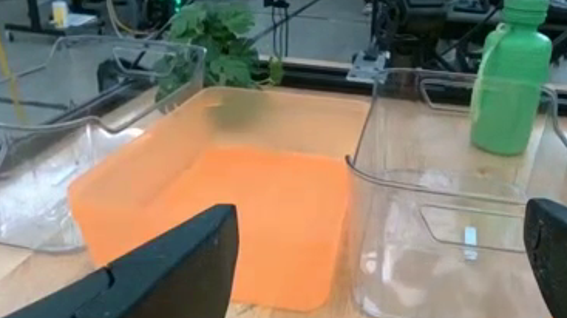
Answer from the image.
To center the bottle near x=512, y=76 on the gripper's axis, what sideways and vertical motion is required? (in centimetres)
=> It's 16.2 centimetres to the right and 6.1 centimetres down in the gripper's frame.
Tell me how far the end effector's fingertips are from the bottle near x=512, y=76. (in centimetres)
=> I'd put it at 41.6 centimetres.
